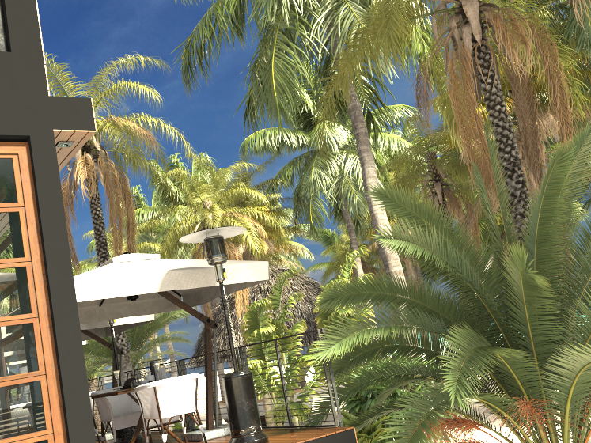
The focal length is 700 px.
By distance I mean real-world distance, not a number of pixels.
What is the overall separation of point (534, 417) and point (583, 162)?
2.86 meters

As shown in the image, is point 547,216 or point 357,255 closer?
point 547,216

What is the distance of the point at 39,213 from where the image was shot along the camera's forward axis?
222 inches

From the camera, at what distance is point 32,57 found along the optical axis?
594 cm

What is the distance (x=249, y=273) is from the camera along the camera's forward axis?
25.8 ft

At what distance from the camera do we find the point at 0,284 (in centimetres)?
543

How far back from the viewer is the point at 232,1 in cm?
1638

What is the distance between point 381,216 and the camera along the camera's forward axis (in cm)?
1535

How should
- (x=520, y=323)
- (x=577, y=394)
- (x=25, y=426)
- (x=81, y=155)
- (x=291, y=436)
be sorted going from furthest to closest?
(x=81, y=155) → (x=520, y=323) → (x=577, y=394) → (x=291, y=436) → (x=25, y=426)

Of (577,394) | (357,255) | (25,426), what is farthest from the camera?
(357,255)

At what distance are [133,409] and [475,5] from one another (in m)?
7.43

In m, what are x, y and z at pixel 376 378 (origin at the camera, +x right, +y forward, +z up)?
(0.90, 7.76, -1.75)

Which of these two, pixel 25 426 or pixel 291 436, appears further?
pixel 291 436

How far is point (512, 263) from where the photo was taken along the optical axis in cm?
668

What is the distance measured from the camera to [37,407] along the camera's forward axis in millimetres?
5344

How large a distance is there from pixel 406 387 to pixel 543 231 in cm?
751

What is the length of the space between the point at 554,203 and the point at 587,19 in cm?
1492

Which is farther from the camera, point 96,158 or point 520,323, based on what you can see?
point 96,158

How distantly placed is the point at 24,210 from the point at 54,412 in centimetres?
161

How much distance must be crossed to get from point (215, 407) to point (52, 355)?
3387 millimetres

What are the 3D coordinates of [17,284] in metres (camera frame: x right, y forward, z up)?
(-2.18, 5.49, -0.49)

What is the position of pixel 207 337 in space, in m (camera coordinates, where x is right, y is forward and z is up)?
(-1.09, 8.65, -1.43)

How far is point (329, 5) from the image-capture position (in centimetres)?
1581
